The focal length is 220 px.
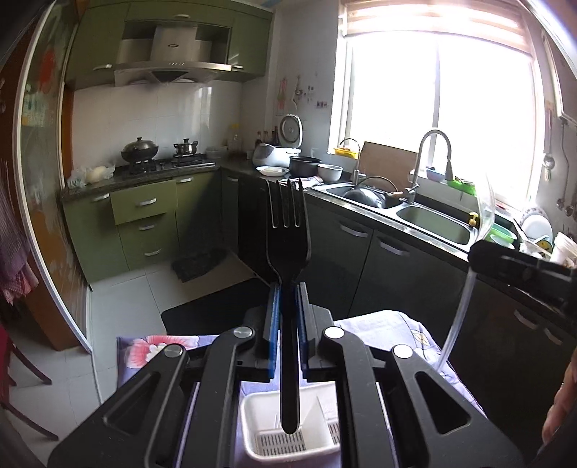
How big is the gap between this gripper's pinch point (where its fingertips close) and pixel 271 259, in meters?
0.02

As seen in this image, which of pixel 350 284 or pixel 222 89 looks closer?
pixel 350 284

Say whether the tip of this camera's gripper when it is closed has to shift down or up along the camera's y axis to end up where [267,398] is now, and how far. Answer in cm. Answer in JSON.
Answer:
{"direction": "down", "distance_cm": 10.8}

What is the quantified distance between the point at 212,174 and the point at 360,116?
1.19 m

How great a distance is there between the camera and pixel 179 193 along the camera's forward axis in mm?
1468

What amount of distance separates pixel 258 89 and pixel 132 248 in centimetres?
178.8

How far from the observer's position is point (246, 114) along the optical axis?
2.00 m

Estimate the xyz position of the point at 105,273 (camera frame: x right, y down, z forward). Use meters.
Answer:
(-1.404, 0.288, 1.280)

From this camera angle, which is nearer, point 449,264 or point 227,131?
point 449,264

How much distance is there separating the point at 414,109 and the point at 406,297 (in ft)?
3.78

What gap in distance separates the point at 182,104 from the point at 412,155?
195.8 cm

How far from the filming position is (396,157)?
115.4 cm

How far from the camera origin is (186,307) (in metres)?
1.32

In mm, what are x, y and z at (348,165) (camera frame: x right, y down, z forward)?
(422, -484, 1429)

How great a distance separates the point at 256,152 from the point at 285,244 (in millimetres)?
1489

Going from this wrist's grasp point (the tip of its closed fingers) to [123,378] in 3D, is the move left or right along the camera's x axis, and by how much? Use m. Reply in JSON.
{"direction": "left", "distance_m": 0.282}

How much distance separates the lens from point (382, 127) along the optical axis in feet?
4.25

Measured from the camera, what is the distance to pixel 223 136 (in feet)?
6.82

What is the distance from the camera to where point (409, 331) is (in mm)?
405

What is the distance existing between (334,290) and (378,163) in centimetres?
80.5

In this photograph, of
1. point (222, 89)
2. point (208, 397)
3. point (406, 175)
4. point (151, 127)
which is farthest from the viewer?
point (222, 89)

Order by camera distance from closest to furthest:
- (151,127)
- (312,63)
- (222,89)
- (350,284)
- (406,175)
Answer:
(350,284)
(406,175)
(312,63)
(151,127)
(222,89)

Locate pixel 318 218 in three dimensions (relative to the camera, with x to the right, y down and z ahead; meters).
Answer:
(0.145, -0.081, 1.008)

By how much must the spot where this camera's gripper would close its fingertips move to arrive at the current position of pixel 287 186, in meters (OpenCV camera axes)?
(0.001, -0.068, 0.016)

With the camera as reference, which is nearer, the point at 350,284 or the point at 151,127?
the point at 350,284

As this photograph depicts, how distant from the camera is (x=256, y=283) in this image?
164.1cm

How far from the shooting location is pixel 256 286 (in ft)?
5.26
